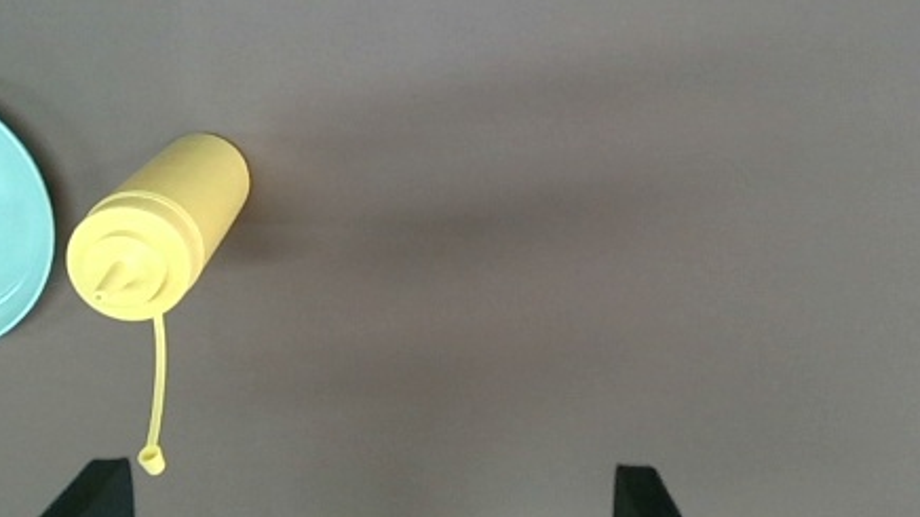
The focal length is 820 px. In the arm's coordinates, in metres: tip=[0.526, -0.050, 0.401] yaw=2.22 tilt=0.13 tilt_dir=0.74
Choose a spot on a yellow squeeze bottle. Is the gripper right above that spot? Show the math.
Yellow squeeze bottle: pixel (142, 245)
Spot straight below the gripper: (406, 125)
Gap right in the picture ~ -0.127 m
Gap up in the picture ~ -0.028 m
Picture right, in the arm's axes = (cos(yaw), sin(yaw)) = (cos(2.22), sin(2.22)) = (-0.605, 0.797)
Picture up, in the arm's axes = (-sin(yaw), cos(yaw)) = (-0.797, -0.605)
Move = gap right * picture right + gap up * picture up = -0.127 * (-0.605, 0.797) + (-0.028) * (-0.797, -0.605) = (0.099, -0.084) m
Goal = tip + move = (0.526, -0.050) + (0.099, -0.084) = (0.625, -0.134) m
Distance to move = sqrt(0.099**2 + (-0.084)**2) = 0.130 m
Lined up (within 0.02 m)? 0.130 >= 0.02, so no
